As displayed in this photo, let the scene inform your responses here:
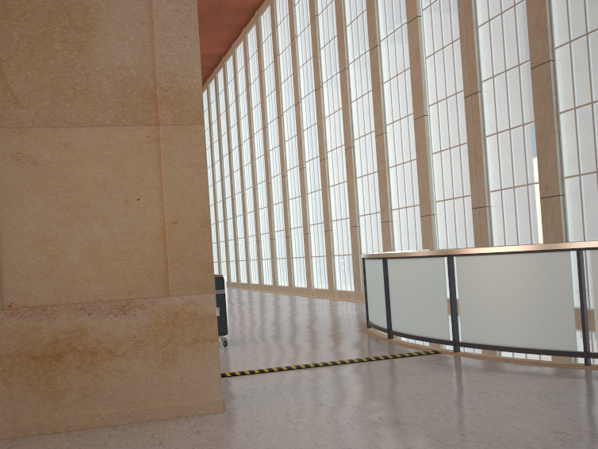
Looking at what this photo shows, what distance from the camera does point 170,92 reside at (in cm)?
851

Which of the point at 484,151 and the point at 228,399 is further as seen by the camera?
the point at 484,151

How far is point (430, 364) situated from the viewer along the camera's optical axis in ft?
36.3

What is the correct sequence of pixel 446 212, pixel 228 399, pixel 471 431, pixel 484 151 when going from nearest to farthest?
pixel 471 431 < pixel 228 399 < pixel 484 151 < pixel 446 212

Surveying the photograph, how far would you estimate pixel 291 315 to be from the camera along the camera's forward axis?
2168 cm

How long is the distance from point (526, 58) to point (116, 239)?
49.5 ft

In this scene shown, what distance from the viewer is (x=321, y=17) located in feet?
113

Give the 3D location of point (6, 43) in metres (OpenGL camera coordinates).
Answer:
(-3.36, 2.08, -7.97)

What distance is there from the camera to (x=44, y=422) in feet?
25.5

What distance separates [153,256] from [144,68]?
227 centimetres

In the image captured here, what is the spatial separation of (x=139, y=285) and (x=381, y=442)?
11.1 ft

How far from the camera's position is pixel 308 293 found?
37624 mm

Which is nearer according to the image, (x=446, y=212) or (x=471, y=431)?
(x=471, y=431)

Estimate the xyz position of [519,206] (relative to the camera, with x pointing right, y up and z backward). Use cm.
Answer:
(626, 50, -2038)

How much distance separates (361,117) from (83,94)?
75.6 ft

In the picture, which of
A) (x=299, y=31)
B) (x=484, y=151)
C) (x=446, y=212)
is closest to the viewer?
(x=484, y=151)

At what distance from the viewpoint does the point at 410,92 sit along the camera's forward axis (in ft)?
85.9

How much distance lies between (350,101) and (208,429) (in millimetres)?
25146

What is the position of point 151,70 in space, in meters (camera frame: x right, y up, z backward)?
(-1.78, 1.86, -8.48)

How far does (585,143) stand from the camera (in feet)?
58.3

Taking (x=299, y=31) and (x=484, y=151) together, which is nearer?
(x=484, y=151)

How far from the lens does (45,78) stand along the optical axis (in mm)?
8078

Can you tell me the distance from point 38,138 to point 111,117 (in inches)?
34.4
